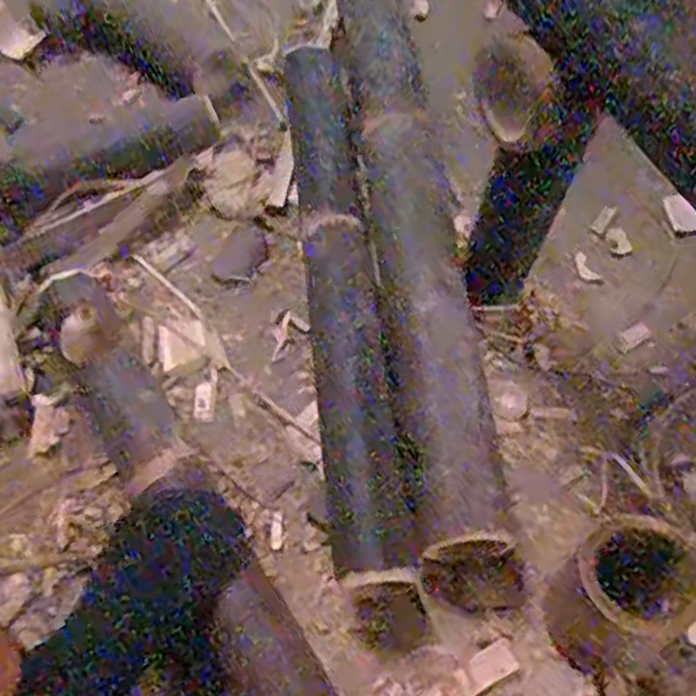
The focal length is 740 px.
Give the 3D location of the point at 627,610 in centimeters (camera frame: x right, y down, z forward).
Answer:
(22.9, 21.5, 60.5)

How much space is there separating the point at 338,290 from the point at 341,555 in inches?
9.80

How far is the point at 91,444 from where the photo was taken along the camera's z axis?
66.2cm

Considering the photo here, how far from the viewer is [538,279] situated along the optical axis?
74.7 cm

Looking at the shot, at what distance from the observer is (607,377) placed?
0.711m

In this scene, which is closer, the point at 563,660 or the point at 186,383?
the point at 563,660

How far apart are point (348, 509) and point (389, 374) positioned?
4.84 inches

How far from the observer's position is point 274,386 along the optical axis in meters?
0.689

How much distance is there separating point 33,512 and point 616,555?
494 mm

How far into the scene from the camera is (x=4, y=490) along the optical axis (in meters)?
0.633

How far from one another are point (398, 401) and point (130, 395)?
0.810 feet

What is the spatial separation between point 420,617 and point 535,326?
30.1 cm

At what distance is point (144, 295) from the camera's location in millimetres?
726

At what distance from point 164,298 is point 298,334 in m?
0.139

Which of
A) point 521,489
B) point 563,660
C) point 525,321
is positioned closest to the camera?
point 563,660

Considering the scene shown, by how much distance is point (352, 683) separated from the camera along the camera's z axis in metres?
0.574

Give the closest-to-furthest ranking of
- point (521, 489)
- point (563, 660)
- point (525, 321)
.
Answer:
point (563, 660) < point (521, 489) < point (525, 321)

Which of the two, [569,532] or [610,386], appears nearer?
[569,532]

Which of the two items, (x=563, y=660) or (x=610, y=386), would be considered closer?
(x=563, y=660)

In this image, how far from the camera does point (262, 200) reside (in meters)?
0.782

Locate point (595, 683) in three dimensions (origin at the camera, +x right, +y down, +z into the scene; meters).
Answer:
(0.193, 0.261, 0.575)

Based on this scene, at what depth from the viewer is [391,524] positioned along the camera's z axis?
2.017 ft

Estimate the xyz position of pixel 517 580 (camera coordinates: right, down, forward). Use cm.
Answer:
(14.0, 19.2, 61.1)
